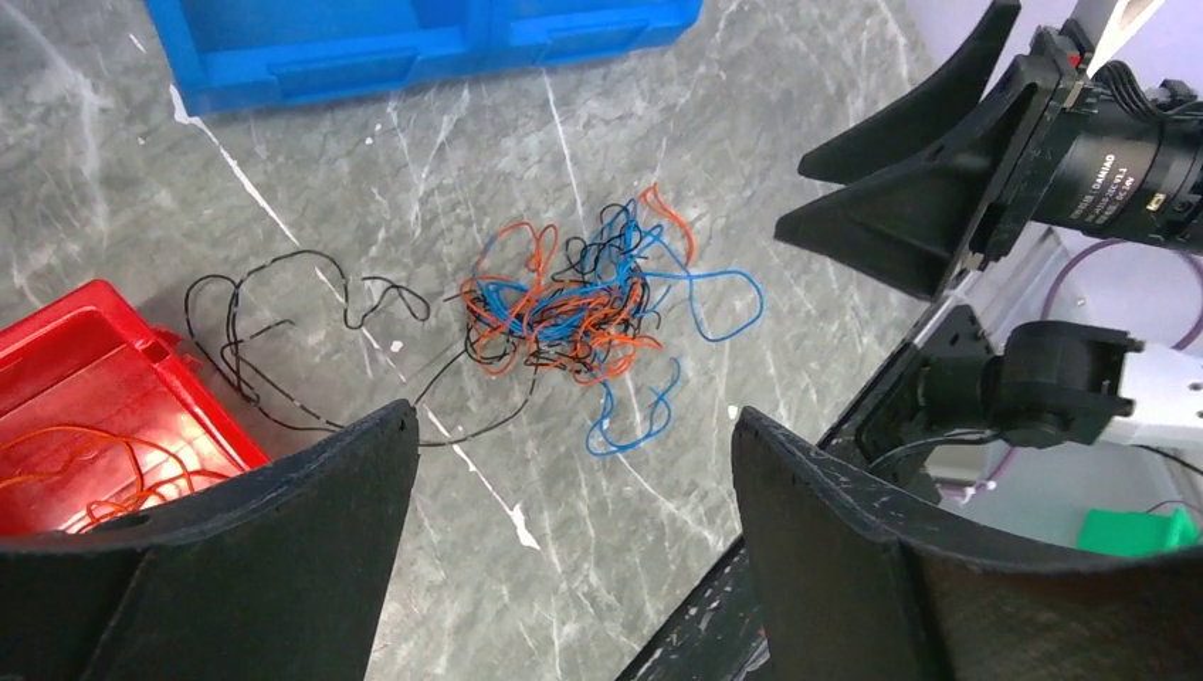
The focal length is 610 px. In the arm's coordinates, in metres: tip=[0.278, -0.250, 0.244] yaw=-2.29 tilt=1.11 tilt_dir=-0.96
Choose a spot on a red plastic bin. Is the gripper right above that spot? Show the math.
Red plastic bin: pixel (94, 372)
Spot straight below the gripper: (410, 432)
Error right in the picture ~ -0.149 m
Error up in the picture ~ 0.023 m
Picture right, in the arm's axes = (cos(yaw), sin(yaw)) = (cos(-2.29), sin(-2.29)) = (-0.659, -0.752)
Picture up, in the arm's axes = (-sin(yaw), cos(yaw)) = (0.752, -0.659)
Move = error right * picture right + error up * picture up = -0.149 * (-0.659, -0.752) + 0.023 * (0.752, -0.659) = (0.115, 0.097) m
Target = tip + move = (0.278, -0.250) + (0.115, 0.097) = (0.393, -0.153) m
Distance to move = sqrt(0.115**2 + 0.097**2) = 0.150 m
Lined up (within 0.02 m)? 0.150 >= 0.02, so no
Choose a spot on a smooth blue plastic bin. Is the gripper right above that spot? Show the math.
Smooth blue plastic bin: pixel (261, 53)
Spot straight below the gripper: (410, 432)
Error right in the picture ~ -0.091 m
Error up in the picture ~ 0.173 m
Picture right, in the arm's axes = (cos(yaw), sin(yaw)) = (cos(-2.29), sin(-2.29)) = (-0.659, -0.752)
Picture up, in the arm's axes = (-sin(yaw), cos(yaw)) = (0.752, -0.659)
Move = error right * picture right + error up * picture up = -0.091 * (-0.659, -0.752) + 0.173 * (0.752, -0.659) = (0.190, -0.046) m
Target = tip + move = (0.278, -0.250) + (0.190, -0.046) = (0.468, -0.296) m
Distance to move = sqrt(0.190**2 + (-0.046)**2) = 0.195 m
Lined up (within 0.02 m)? 0.195 >= 0.02, so no
